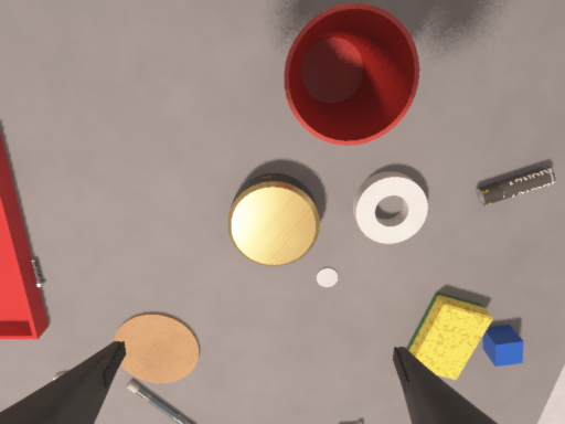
fingertips to the bolt near (36, 273) - 361 millimetres
the cup vertical misalignment, end effector frame - 95 millimetres up
range to the coin near (327, 277) from gripper tips - 278 millimetres
the coaster near (158, 347) left-right offset from the fingertips - 134 millimetres left
the battery side relative to gripper (left/right) - Right
